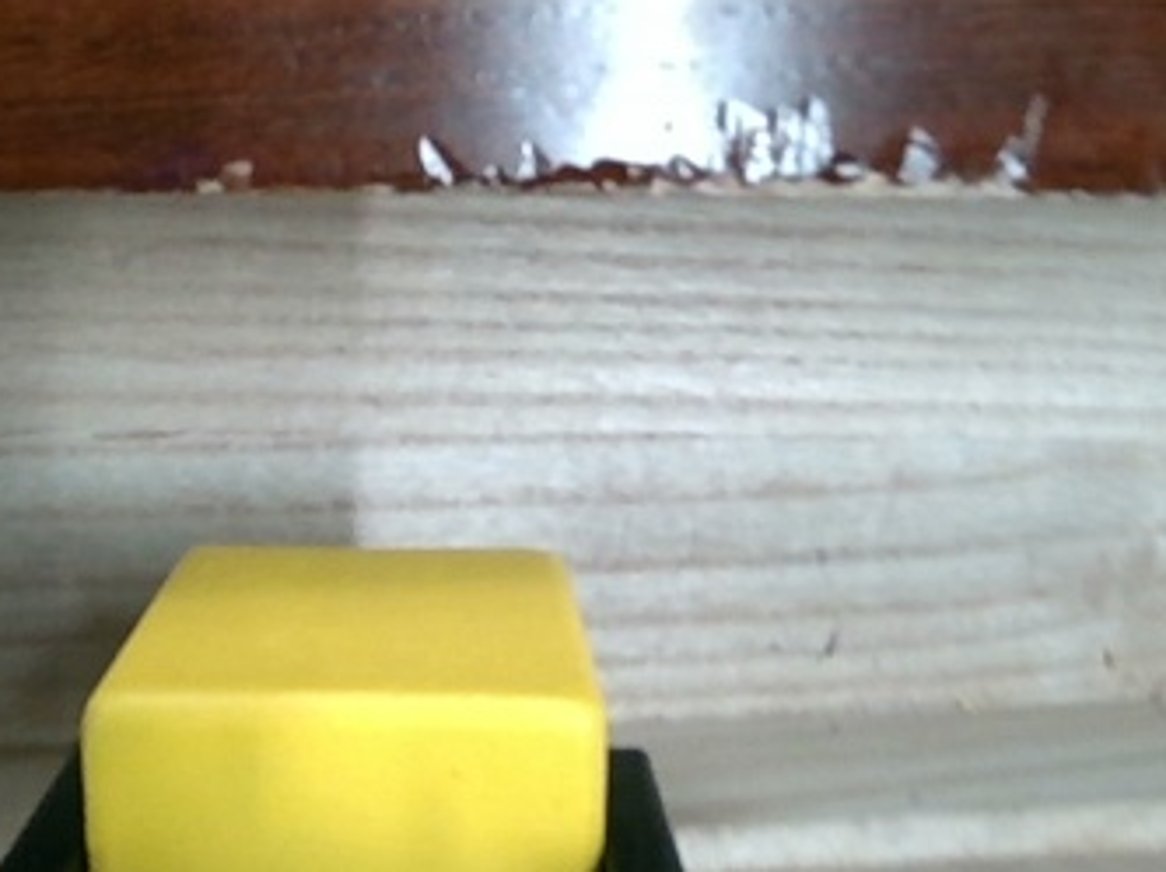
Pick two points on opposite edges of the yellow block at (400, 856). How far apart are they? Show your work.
True size ≈ 4.7 cm
Edges: (92, 856), (597, 856)
Size in pixels = 597 - 92 = 505 px
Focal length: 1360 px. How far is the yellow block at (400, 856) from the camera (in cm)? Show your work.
Distance from the camera = focal length * true size / size in pixels = 1360 * 4.7 / 505 = 12.7 cm
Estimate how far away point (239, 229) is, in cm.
23.0
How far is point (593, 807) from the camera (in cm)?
12.8
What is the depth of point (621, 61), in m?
0.147
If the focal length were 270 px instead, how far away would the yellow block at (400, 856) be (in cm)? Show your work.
Distance from the camera = focal length * true size / size in pixels = 270 * 4.7 / 505 = 2.5 cm
